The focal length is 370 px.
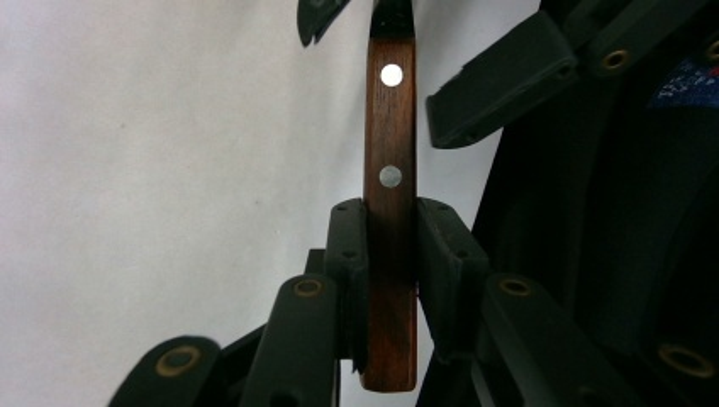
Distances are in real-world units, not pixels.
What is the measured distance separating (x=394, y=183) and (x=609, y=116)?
0.170 m

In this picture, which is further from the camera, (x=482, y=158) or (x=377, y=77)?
(x=482, y=158)

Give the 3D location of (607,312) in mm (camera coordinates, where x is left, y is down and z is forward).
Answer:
(-136, 60, 200)

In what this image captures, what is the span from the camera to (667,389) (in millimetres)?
50

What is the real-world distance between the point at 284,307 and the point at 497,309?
0.115 ft

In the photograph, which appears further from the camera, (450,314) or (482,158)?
(482,158)

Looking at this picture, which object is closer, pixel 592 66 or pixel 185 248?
pixel 592 66

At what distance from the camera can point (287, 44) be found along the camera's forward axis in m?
0.144

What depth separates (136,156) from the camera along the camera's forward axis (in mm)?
137

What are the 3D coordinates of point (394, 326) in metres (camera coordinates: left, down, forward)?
(-0.008, 0.030, 0.089)

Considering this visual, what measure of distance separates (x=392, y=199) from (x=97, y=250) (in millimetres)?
117

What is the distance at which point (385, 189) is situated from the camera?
88 mm

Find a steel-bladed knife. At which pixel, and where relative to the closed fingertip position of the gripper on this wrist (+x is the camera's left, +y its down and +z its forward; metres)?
[390, 211], offset (0.002, -0.006, -0.025)

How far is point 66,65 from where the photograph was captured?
0.132 meters

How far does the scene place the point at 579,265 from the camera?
0.665ft

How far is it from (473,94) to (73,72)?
140 millimetres

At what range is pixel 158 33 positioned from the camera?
136 mm

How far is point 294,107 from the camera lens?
0.475 feet
